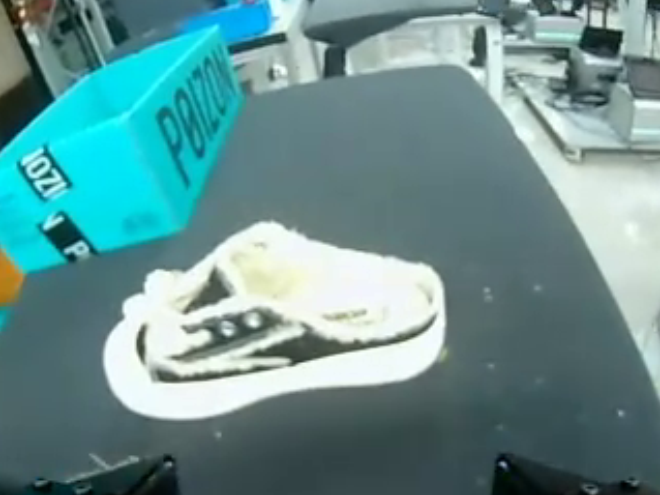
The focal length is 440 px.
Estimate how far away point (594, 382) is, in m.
0.27
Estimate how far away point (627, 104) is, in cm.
141.3
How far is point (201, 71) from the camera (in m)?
0.54
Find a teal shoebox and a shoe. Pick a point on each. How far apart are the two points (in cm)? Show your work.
Teal shoebox: at (110, 164), depth: about 39.6 cm
Shoe: at (282, 313), depth: about 24.5 cm
Difference across the image: about 25.3 cm
Depth difference = 39.6 - 24.5 = 15.1 cm
Distance = sqrt(difference across the image^2 + depth difference^2) = sqrt(25.3^2 + 15.1^2) = 29.5 cm
